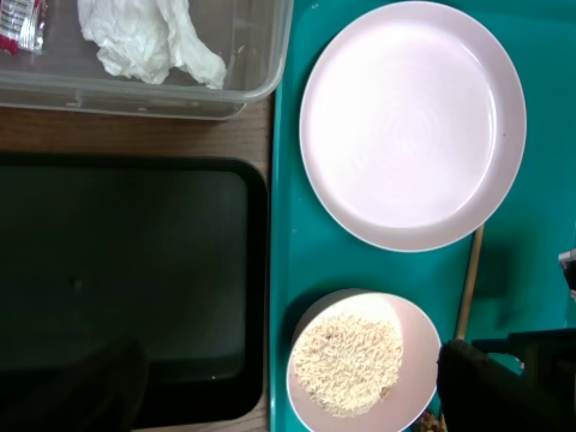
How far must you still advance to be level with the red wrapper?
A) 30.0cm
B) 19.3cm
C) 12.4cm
B
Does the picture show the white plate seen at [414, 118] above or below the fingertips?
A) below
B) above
B
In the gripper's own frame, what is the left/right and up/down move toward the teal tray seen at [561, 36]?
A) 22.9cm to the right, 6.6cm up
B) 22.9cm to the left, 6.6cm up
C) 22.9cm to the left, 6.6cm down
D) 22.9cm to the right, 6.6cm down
A
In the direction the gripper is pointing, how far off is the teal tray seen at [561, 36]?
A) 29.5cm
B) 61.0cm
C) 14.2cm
A
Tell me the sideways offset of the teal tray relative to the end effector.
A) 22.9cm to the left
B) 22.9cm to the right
B
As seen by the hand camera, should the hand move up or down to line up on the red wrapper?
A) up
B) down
A
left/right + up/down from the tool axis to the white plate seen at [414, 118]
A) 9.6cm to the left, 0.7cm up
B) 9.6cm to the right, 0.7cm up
B
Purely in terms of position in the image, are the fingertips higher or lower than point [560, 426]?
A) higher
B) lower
A
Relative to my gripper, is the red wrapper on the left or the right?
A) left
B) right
A
